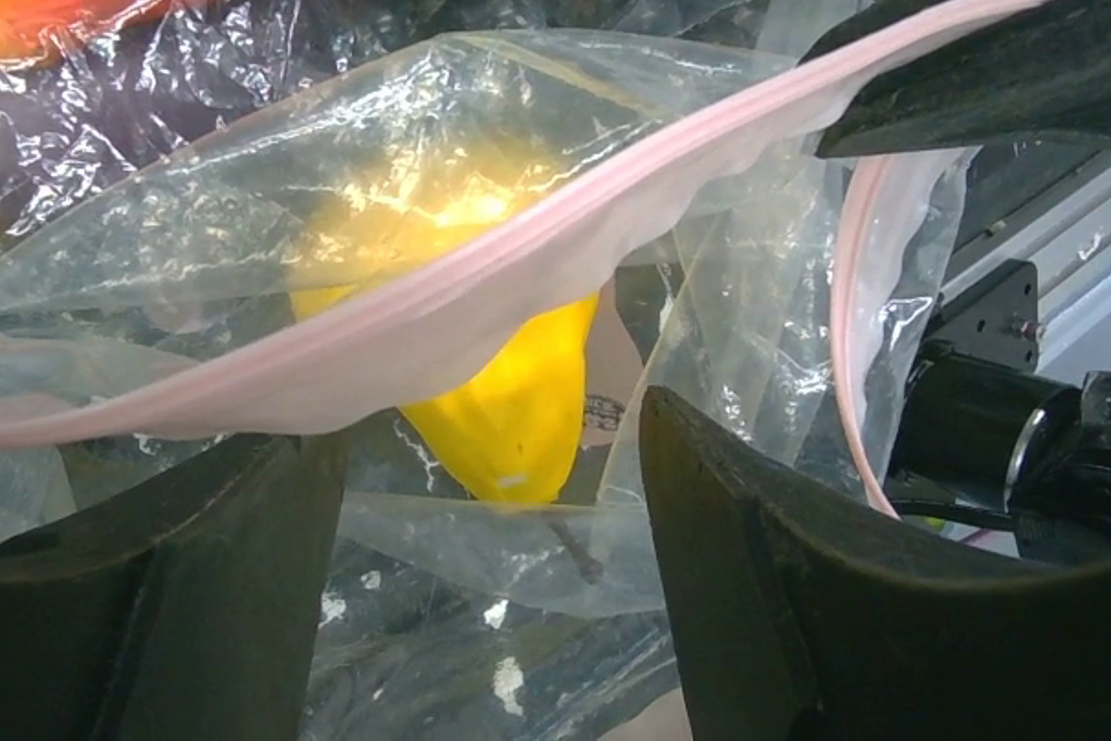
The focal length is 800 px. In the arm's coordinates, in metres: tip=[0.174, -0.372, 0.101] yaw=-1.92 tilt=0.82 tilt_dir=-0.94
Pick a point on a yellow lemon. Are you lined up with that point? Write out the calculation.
Yellow lemon: at (510, 391)
Where the gripper would land if lowered vertically: (459, 385)
Offset right in the image ≈ 0.011 m
Offset up in the image ≈ -0.002 m
Image right, in the arm's axes = (cos(yaw), sin(yaw)) = (cos(-1.92), sin(-1.92)) = (-0.342, -0.940)
Image up, in the arm's axes = (-sin(yaw), cos(yaw)) = (0.940, -0.342)
Move = offset right · image right + offset up · image up = 0.011 · (-0.342, -0.940) + (-0.002) · (0.940, -0.342) = (-0.006, -0.010) m
New position = tip + move = (0.174, -0.372) + (-0.006, -0.010) = (0.168, -0.382) m
Length of the move = √((-0.006)² + (-0.010)²) = 0.012 m
Lined up (within 0.02 m)? 0.012 < 0.02, so yes
